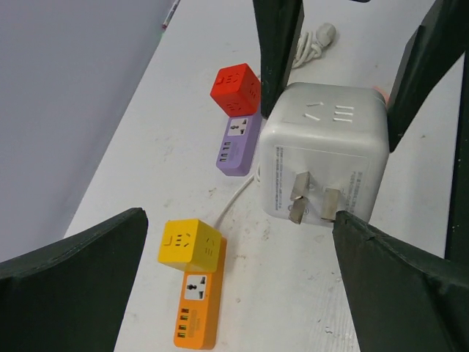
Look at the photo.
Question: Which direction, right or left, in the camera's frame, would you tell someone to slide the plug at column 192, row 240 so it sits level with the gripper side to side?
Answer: Right.

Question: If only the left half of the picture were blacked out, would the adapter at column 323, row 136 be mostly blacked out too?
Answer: No.

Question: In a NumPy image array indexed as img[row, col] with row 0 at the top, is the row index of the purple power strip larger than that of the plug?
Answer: No.

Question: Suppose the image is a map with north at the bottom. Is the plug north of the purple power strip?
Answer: Yes.

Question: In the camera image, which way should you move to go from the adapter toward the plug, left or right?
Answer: Left.

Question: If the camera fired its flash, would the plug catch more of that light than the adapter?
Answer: No.

